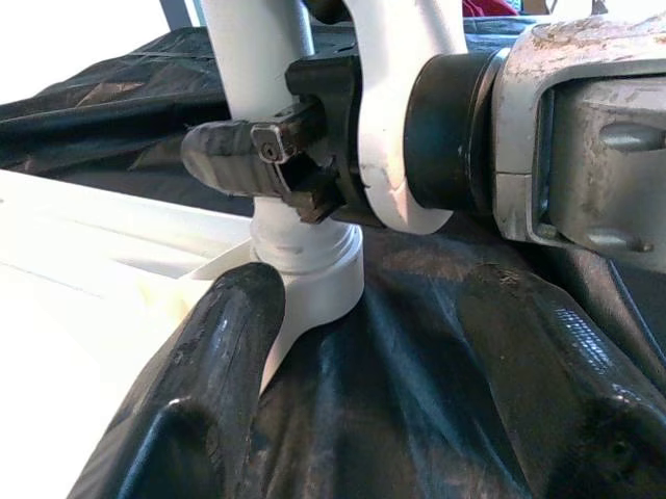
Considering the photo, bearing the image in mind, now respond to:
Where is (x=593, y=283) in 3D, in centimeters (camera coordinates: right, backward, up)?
(11.6, -18.9, -1.6)

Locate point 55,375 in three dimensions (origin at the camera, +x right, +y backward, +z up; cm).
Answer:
(-12.0, -18.0, -5.5)

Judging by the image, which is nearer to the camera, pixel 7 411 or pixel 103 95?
pixel 7 411

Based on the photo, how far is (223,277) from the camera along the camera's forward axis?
90 millimetres

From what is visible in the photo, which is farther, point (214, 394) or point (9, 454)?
point (9, 454)

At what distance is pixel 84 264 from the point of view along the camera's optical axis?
23.0 cm

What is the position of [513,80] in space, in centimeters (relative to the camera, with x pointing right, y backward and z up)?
(3.7, -8.7, 3.5)

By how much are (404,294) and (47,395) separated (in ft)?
0.532

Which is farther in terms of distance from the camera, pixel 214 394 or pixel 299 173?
pixel 299 173

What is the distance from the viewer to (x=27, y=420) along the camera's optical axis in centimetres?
16.4

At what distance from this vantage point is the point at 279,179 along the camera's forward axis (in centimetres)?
12.1

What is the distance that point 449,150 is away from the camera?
10.0 cm

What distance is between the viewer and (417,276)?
0.221 meters

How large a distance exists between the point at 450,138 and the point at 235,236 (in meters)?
0.142

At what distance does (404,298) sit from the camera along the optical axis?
211mm

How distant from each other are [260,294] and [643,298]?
18.2cm

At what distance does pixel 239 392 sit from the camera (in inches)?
2.71

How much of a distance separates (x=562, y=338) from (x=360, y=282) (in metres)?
0.141

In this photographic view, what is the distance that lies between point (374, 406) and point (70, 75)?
0.670 metres

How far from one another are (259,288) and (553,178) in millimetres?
68

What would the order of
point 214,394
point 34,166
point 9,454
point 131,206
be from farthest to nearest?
point 34,166, point 131,206, point 9,454, point 214,394

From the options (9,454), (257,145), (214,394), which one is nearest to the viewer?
(214,394)

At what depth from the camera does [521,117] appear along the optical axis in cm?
8.8
